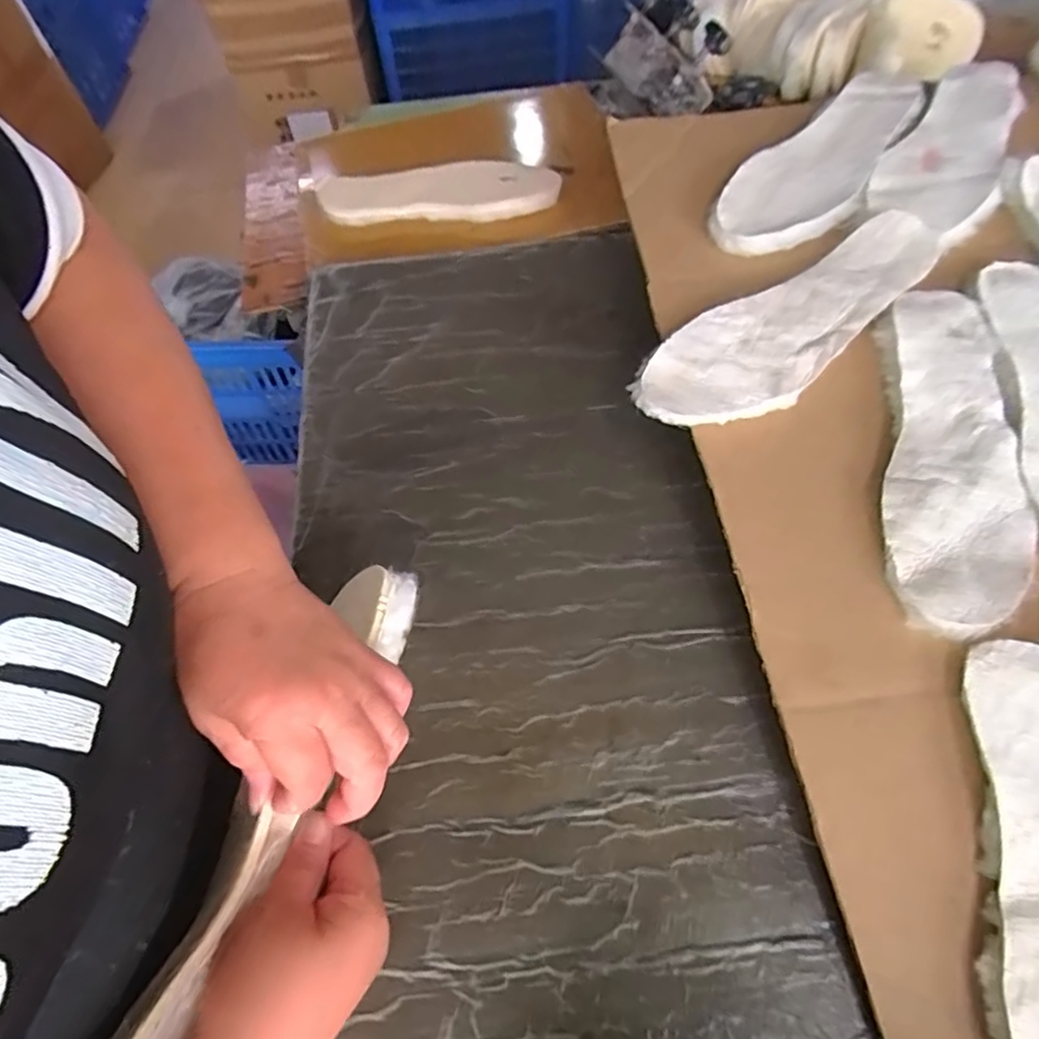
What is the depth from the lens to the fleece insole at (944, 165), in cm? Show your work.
Edges: (1013, 67), (941, 243)
Real size across the view ≈ 17.3 cm
Size in the image = √((1013 − 941)² + (243 − 67)²) = 190 px
Focal length ≈ 620 px
Depth = focal length × real size / size in the image = 620 × 17.3 / 190 = 56.5 cm
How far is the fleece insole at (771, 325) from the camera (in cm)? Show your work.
Edges: (645, 415), (944, 248)
Real size across the view ≈ 26.7 cm
Size in the image = √((944 − 645)² + (415 − 248)²) = 342 px
Depth = focal length × real size / size in the image = 620 × 26.7 / 342 = 48.4 cm
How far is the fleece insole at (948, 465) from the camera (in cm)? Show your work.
Edges: (942, 290), (967, 639)
Real size across the view ≈ 24.5 cm
Size in the image = √((967 − 942)² + (639 − 290)²) = 350 px
Depth = focal length × real size / size in the image = 620 × 24.5 / 350 = 43.4 cm
